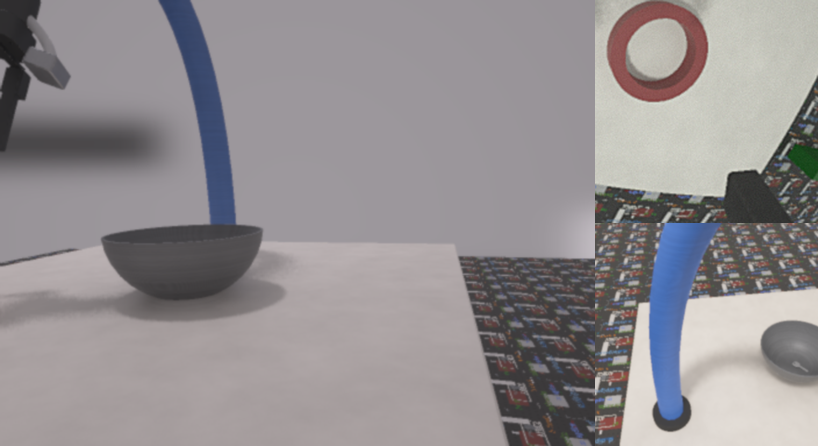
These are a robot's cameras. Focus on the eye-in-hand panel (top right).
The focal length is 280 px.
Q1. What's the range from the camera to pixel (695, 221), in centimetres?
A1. 176.4 centimetres.

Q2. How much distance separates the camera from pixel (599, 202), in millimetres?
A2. 1325 millimetres.

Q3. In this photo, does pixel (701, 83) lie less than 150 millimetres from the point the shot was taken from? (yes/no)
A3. No.

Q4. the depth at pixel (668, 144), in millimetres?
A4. 371 millimetres.

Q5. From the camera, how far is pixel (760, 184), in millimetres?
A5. 100 millimetres.

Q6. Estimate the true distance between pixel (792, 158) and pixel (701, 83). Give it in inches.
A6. 64.2 inches.

